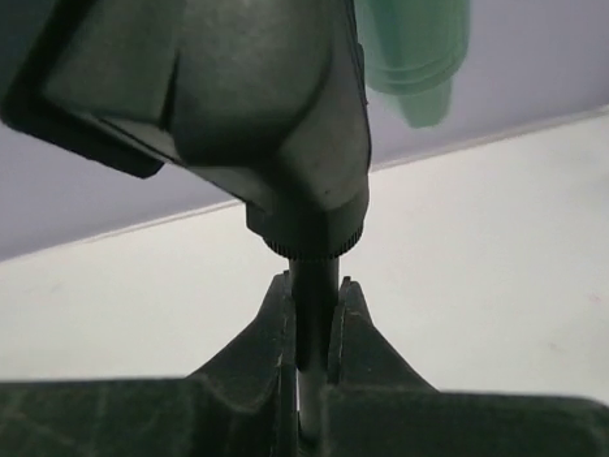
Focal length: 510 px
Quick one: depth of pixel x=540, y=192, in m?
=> Roughly 0.628m
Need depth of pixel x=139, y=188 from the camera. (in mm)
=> Roughly 616mm
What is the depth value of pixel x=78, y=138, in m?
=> Roughly 0.067m
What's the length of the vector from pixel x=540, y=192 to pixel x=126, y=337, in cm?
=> Roughly 50.9cm
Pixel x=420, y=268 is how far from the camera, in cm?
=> Roughly 52.6cm
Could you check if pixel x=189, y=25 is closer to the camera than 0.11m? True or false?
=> True
